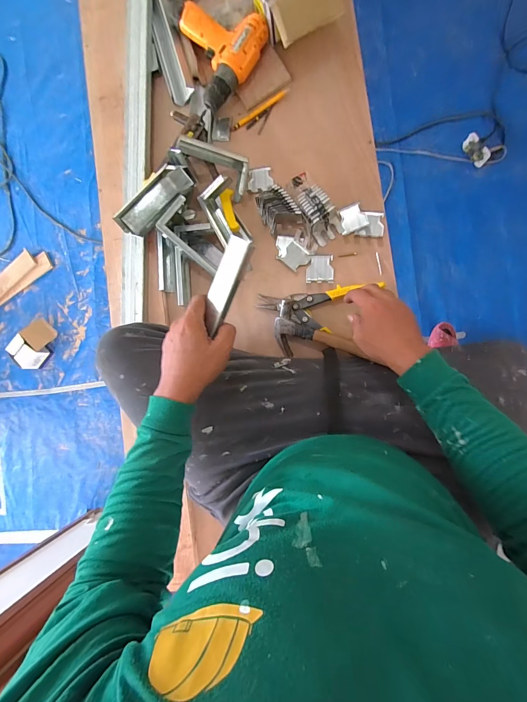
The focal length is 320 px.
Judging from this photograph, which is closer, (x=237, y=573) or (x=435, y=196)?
(x=237, y=573)

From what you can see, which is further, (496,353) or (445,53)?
(445,53)

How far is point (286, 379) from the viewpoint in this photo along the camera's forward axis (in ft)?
1.708

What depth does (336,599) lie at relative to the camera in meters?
0.200

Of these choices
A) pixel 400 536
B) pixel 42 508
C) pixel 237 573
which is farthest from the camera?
pixel 42 508

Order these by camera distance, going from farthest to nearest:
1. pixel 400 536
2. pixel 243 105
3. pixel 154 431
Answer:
pixel 243 105 > pixel 154 431 > pixel 400 536

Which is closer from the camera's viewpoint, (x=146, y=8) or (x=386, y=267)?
(x=386, y=267)

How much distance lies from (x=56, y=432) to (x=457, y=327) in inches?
72.63

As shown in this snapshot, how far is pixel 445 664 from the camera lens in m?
0.167

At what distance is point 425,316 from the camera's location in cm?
125.7

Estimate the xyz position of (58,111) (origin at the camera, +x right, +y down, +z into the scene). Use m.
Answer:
(-0.998, -1.169, 1.564)

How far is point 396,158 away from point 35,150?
168.3 cm

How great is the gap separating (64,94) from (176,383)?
76.17 inches

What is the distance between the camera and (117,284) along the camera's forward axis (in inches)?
27.78

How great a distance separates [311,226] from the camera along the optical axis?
2.002 ft

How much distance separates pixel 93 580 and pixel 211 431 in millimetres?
221

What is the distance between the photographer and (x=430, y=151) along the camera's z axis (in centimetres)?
127.1

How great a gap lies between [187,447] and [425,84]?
1684mm

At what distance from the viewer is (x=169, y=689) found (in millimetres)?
163

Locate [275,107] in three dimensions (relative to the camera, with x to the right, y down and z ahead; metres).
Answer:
(0.025, -0.502, 0.662)

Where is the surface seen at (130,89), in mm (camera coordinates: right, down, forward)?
(-281, -553, 679)

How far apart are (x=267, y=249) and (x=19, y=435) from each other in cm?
161.0

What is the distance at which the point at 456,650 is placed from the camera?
173 mm
